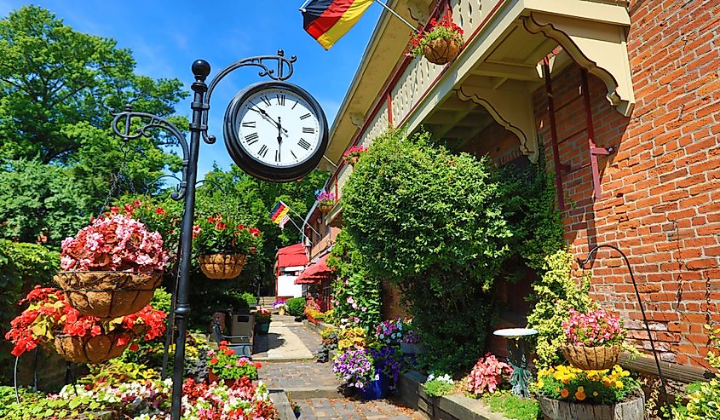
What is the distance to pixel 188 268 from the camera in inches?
116

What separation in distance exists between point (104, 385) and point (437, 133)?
6.09 m

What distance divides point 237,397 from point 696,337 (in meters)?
4.53

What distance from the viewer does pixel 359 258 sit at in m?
11.5

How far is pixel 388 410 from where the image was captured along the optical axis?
7070mm

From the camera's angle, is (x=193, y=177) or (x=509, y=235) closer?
(x=193, y=177)

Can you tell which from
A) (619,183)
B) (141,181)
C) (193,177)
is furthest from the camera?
(141,181)

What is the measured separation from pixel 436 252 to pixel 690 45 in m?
3.33

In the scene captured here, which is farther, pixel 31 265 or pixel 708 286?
pixel 31 265

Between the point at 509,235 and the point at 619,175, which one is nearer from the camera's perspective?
the point at 619,175

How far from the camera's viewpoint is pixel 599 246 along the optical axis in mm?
4312

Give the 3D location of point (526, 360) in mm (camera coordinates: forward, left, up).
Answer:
(5445, -2104, -1910)

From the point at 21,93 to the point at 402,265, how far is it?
78.3 feet

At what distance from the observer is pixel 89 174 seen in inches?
679

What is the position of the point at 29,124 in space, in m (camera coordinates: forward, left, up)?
(20.94, 16.10, 4.15)

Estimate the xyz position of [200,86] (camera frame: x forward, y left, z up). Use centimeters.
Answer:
(314, 117, 90)

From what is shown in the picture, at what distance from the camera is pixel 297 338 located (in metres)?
16.2

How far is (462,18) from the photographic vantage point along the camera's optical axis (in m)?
5.68

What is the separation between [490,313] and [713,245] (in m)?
3.44

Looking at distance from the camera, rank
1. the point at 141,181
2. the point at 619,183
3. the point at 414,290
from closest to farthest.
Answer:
the point at 619,183
the point at 414,290
the point at 141,181

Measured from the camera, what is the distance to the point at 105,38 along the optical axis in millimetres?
23609

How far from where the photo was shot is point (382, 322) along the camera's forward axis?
11164mm

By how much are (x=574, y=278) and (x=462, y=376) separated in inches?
92.4
